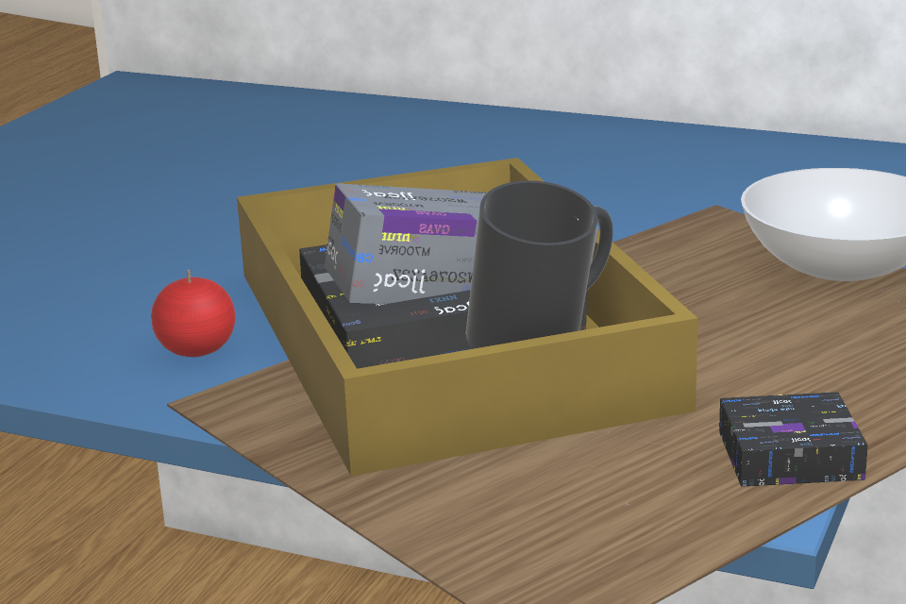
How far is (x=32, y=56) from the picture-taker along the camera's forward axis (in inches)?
188.63

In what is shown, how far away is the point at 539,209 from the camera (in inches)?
47.42

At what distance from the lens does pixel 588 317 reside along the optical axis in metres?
1.36

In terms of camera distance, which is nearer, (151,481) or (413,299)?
(413,299)

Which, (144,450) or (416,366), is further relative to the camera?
(144,450)

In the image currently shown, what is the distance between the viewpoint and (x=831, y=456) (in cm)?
110.5

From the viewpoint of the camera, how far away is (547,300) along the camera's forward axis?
1.16 m

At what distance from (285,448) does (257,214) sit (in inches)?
11.33

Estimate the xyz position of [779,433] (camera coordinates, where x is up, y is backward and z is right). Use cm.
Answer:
(-8.9, -111.8, 22.0)

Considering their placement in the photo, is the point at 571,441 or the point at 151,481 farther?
the point at 151,481

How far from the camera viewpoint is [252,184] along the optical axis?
1.70m

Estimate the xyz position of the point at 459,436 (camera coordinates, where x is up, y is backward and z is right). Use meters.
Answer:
(-0.094, -1.158, 0.004)

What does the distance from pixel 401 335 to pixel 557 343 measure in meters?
0.14

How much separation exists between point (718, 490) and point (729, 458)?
42 millimetres

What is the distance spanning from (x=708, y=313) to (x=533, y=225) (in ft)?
0.74

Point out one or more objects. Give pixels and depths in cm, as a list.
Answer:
- mug [533,272]: 114.1 cm

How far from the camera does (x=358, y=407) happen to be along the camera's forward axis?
3.689 ft

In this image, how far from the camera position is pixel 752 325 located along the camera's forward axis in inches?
52.92
